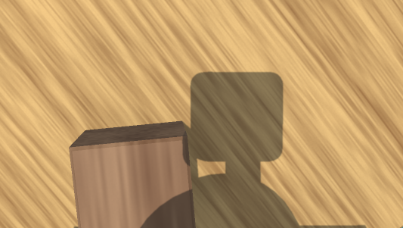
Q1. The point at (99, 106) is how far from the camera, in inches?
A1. 9.5 inches

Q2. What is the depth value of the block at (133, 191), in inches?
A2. 7.9 inches

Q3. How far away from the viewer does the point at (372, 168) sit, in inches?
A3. 10.1 inches

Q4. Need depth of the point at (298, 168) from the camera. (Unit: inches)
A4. 10.0 inches

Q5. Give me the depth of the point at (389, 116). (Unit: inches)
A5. 10.0 inches

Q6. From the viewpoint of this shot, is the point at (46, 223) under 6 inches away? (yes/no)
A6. No

